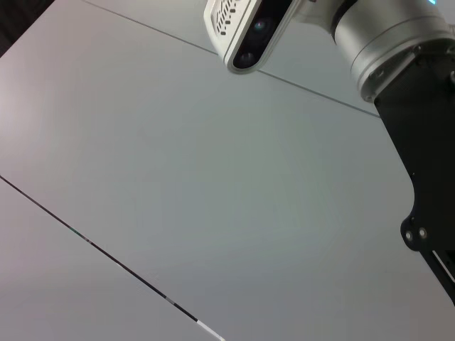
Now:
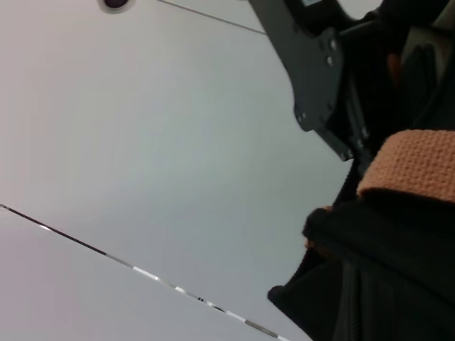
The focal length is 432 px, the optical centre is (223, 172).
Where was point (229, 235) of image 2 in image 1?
[315, 311]
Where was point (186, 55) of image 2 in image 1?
[289, 123]
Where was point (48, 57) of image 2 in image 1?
[161, 113]
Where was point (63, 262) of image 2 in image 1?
[146, 309]
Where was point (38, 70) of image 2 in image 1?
[150, 124]
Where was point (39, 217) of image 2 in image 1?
[131, 261]
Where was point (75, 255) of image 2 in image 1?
[159, 304]
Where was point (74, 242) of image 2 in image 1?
[159, 291]
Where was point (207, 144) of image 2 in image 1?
[300, 212]
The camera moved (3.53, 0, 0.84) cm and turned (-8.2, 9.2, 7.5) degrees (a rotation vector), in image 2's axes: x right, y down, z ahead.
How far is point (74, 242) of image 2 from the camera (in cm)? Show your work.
Match in image 1: (159, 291)
Lens distortion: small
With the camera's turn undone = (159, 291) rotated by (8.2, -9.2, -7.5) degrees = (101, 241)
Shift in x = 101 - 74 = 27 px
Pixels from centre = 101 - 223 = -122 px
Depth = (focal length × move right - pixels from centre × move ahead) / shift = (432 × 3.53 - (-122) × 0.84) / 27 = (1524.96 - (-102.48)) / 27 = 1627.44 / 27 = 60.3 cm
